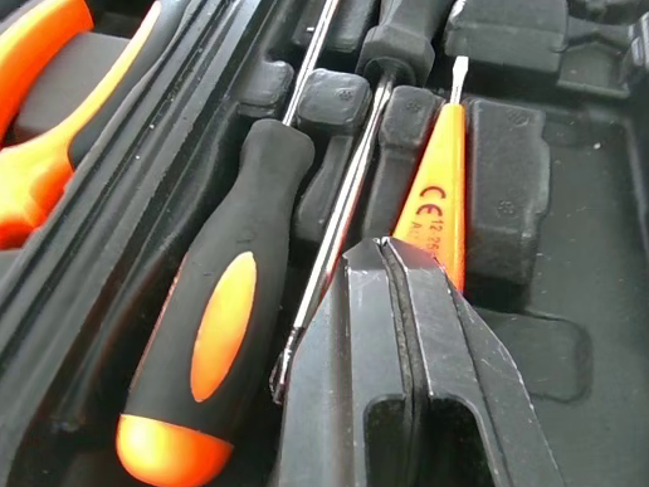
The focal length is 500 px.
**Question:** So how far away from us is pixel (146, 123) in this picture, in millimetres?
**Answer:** Pixel (146, 123) sits about 123 mm away.

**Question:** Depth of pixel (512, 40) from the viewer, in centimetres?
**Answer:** 14.5 cm or so.

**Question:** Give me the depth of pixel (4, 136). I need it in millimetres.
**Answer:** 136 mm, roughly.

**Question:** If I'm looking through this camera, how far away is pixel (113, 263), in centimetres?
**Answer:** Looks like 10.4 cm.

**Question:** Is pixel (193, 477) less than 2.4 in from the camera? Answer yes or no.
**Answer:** No

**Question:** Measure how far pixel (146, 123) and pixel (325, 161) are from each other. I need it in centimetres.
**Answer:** I get 4.5 cm.

